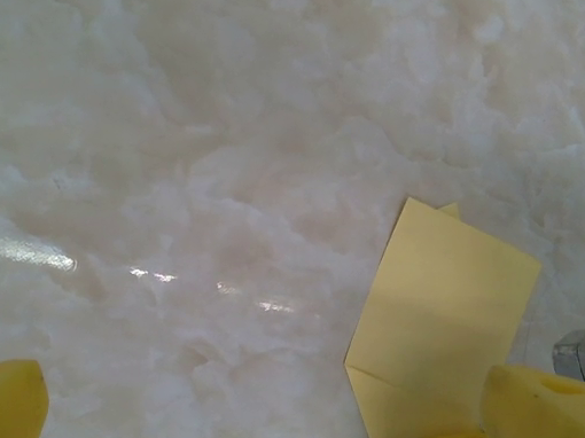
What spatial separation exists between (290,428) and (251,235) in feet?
0.321

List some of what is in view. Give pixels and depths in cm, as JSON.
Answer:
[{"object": "paper", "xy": [441, 320], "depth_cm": 26.1}]

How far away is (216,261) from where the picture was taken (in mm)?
213

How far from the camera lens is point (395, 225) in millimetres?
252

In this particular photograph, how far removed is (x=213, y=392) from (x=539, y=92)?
0.890 ft

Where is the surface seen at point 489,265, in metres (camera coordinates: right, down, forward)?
(0.117, 0.028, 0.276)

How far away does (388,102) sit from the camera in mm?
254

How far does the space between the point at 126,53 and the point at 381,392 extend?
0.213m

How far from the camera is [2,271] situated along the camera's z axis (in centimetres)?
17.8

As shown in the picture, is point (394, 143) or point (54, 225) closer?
point (54, 225)

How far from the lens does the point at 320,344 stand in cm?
23.2

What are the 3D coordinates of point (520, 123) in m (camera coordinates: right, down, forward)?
(0.143, -0.060, 0.292)

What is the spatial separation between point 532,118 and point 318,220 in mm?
166

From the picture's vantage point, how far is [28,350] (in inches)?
7.11

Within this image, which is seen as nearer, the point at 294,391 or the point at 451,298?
the point at 294,391

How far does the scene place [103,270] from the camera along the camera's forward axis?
19.4 centimetres

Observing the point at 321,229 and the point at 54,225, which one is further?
the point at 321,229

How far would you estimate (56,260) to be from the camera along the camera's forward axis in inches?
7.34
